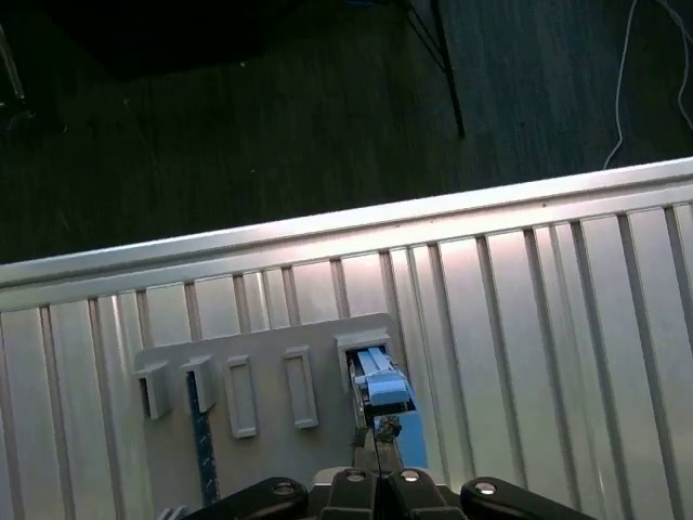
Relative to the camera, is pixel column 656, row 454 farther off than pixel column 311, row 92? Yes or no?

no

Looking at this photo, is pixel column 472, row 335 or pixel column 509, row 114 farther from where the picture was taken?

pixel column 509, row 114

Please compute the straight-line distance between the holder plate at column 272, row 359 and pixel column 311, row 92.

40 inches

